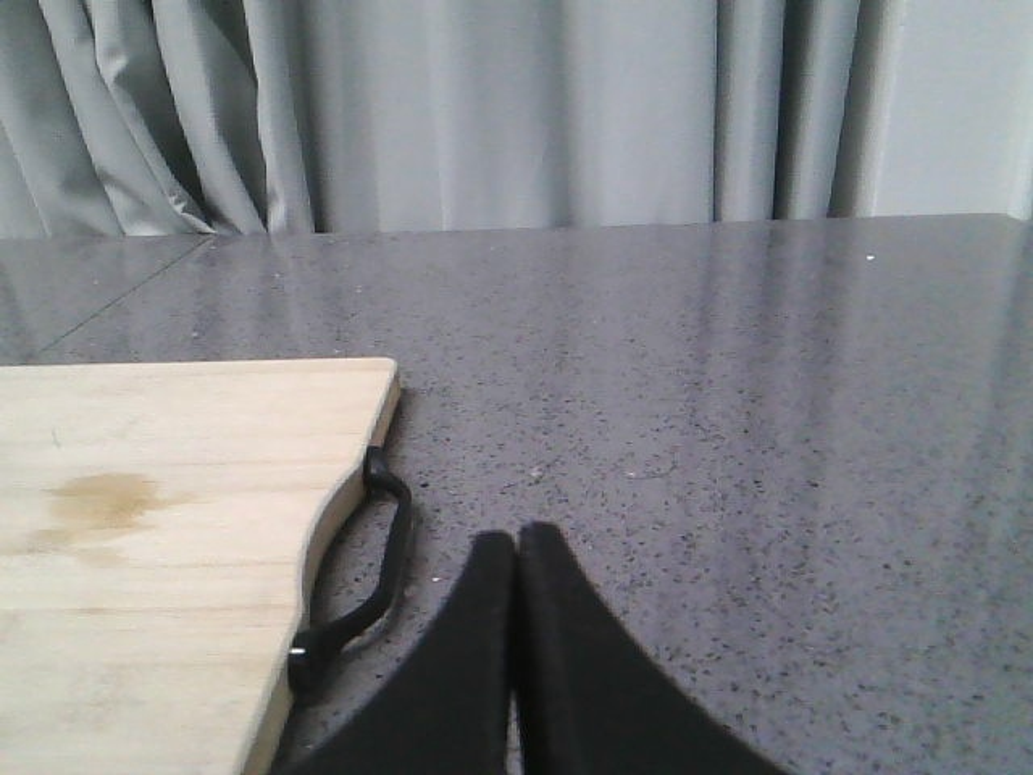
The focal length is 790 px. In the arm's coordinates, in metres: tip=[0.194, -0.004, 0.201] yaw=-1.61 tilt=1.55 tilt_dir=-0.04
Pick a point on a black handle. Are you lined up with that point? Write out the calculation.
Black handle: at (399, 543)
Going straight down, the gripper lands: below the picture
Gap right in the picture ≈ -0.045 m
Gap up in the picture ≈ 0.122 m
Picture right, in the arm's axes = (cos(yaw), sin(yaw)) = (cos(-1.61), sin(-1.61)) = (-0.039, -0.999)
Picture up, in the arm's axes = (-sin(yaw), cos(yaw)) = (0.999, -0.039)
Move = gap right × picture right + gap up × picture up = -0.045 × (-0.039, -0.999) + 0.122 × (0.999, -0.039) = (0.124, 0.040) m
Target = tip + move = (0.194, -0.004) + (0.124, 0.040) = (0.318, 0.036) m
Distance to move = √(0.124² + 0.040²) = 0.130 m
Lined up (within 0.02 m)? 0.130 ≥ 0.02, so no
